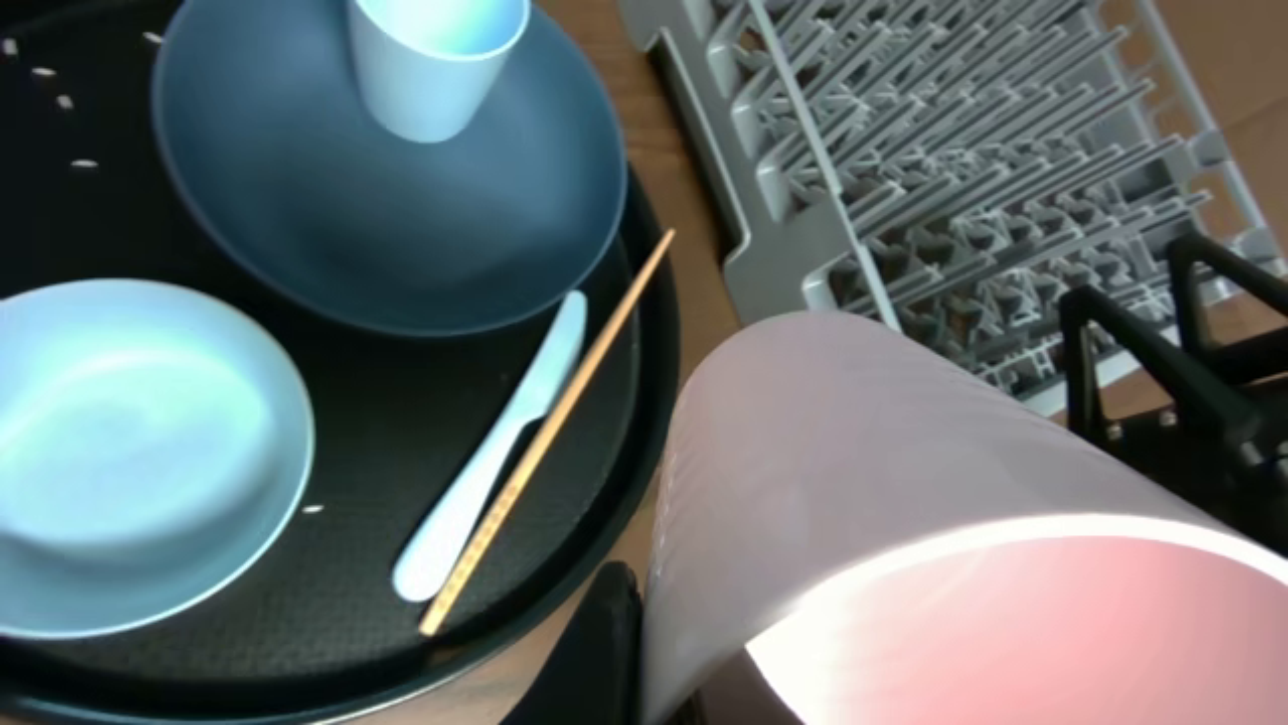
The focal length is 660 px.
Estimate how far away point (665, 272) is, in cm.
36.6
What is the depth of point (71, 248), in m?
0.266
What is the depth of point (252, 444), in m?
0.266
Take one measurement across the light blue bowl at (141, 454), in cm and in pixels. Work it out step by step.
Physical size ≈ 11.7 cm
Edge pixels: (156, 282), (156, 621)
Size in the image = 621 - 282 = 339 px
